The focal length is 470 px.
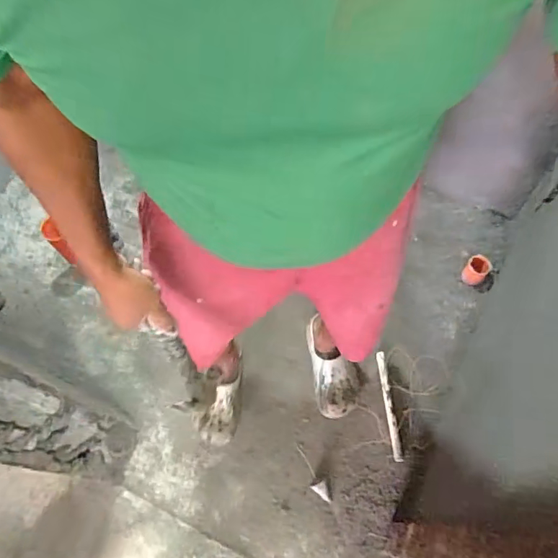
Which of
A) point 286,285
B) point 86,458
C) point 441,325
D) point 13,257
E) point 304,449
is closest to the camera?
point 286,285

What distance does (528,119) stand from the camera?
136.7 cm

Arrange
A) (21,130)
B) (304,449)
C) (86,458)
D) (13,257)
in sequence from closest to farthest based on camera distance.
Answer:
(21,130)
(86,458)
(304,449)
(13,257)

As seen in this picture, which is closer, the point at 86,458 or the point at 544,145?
the point at 86,458

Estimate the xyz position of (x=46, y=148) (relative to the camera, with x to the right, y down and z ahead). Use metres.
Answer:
(-0.218, -0.122, 0.438)

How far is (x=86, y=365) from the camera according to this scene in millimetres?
1388

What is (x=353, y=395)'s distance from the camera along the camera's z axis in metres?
1.259

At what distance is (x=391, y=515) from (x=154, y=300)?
0.920 m

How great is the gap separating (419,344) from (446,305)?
158mm

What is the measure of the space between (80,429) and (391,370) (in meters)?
0.826

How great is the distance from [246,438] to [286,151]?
1.120m

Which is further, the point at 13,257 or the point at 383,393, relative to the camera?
the point at 13,257

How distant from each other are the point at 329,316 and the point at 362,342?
0.083 metres

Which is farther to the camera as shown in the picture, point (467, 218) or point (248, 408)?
point (467, 218)

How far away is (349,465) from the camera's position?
4.059ft

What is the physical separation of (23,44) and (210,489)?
3.900ft

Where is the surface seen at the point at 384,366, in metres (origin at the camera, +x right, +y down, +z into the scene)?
(0.301, 0.249, 1.324)

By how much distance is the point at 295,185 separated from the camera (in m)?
0.326

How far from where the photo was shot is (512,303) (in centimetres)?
135.3

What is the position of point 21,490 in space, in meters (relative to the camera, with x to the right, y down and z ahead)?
(-0.682, 0.562, 1.249)

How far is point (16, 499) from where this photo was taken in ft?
4.078

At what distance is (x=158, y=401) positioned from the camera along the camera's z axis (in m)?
1.329

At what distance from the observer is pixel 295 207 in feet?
1.171
